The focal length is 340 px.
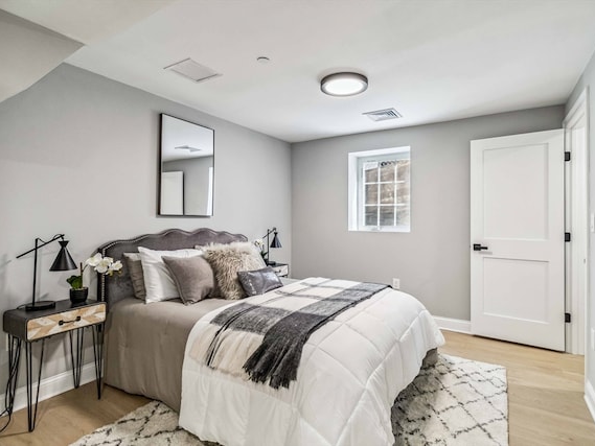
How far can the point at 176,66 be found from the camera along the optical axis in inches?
103

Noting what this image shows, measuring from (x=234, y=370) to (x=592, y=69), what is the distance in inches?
121

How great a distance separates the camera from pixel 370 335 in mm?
1952

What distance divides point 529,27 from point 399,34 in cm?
77

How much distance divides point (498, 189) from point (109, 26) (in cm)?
367

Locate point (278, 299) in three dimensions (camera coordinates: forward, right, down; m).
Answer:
(2.52, -0.14, 0.56)

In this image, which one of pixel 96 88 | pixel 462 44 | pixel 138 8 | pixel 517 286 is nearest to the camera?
pixel 138 8

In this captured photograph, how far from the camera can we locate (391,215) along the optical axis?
4.56 metres

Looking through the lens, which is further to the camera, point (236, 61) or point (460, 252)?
point (460, 252)

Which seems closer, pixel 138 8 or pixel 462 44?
pixel 138 8

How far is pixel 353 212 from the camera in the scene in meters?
4.78

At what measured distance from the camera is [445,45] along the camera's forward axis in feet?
7.43

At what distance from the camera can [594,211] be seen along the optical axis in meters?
2.27

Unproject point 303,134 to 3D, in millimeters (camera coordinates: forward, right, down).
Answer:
(4636, 86, -1200)

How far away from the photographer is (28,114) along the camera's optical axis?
2.40 m

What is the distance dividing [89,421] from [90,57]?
8.14ft

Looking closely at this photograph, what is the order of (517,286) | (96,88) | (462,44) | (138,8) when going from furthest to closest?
(517,286) → (96,88) → (462,44) → (138,8)

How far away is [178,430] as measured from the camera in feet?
6.70

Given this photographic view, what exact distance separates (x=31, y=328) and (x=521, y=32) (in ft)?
11.4

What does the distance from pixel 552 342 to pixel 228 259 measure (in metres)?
3.25

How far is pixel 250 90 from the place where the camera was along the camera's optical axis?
308 cm

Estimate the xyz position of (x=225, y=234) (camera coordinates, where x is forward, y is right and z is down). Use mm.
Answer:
(3944, -825, 132)

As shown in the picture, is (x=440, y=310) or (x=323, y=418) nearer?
(x=323, y=418)
